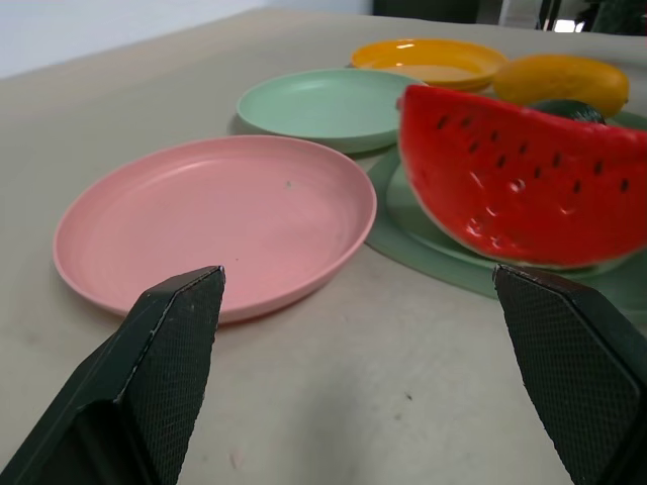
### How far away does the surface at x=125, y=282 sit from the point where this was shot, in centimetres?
21.1 cm

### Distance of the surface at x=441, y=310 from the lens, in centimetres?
19.7 cm

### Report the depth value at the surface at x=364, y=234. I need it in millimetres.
208 mm

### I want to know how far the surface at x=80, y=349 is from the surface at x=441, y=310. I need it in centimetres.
17.2 cm

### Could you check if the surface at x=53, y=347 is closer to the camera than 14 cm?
nope

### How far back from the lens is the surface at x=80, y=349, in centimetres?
18.1 cm

